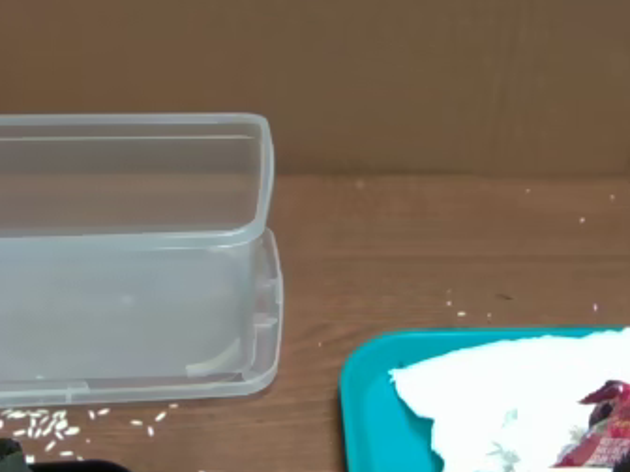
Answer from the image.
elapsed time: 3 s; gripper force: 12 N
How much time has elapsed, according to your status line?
3 seconds
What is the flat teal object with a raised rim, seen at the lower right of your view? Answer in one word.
Tray
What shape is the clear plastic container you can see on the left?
It is a rectangular box with rounded corners.
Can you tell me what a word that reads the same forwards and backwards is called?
A palindrome
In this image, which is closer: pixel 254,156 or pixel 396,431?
pixel 396,431
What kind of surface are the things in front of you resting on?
A brown wooden surface
